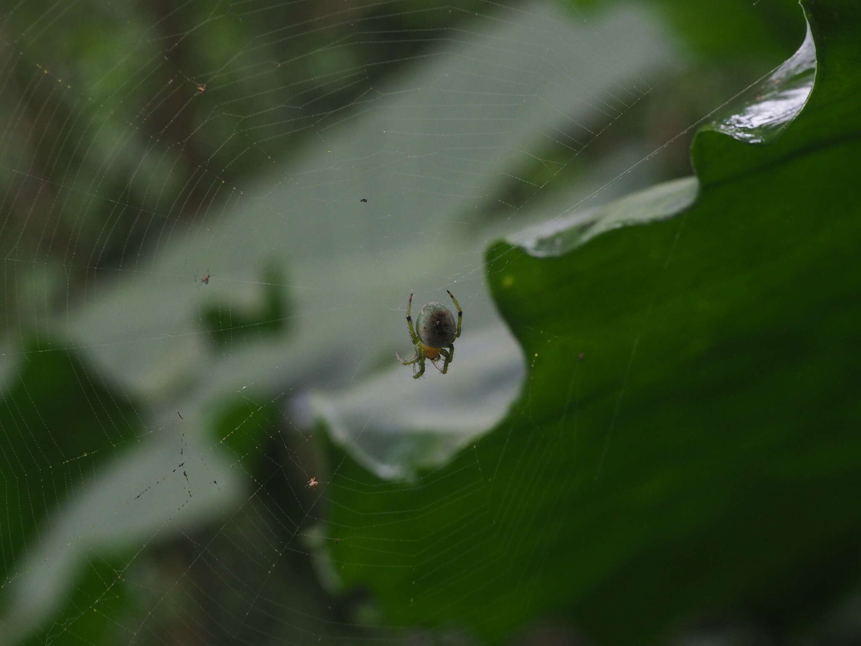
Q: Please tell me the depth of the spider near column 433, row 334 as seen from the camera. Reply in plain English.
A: Approximately 15.4 cm.
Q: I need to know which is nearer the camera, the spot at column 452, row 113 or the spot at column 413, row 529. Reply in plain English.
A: It's the spot at column 413, row 529.
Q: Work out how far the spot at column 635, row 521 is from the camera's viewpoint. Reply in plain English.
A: About 12.0 cm from the camera.
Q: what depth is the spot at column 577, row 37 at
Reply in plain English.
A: Somewhere near 15.2 cm.
